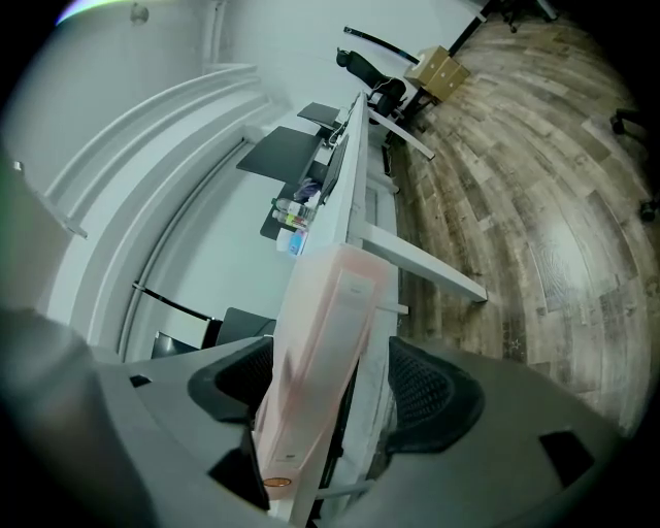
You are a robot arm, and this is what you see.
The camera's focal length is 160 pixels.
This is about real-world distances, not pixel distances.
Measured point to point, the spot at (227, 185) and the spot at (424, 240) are sixty-five inches apart.
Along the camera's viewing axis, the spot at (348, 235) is eleven inches out.
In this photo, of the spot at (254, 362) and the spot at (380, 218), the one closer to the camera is the spot at (254, 362).
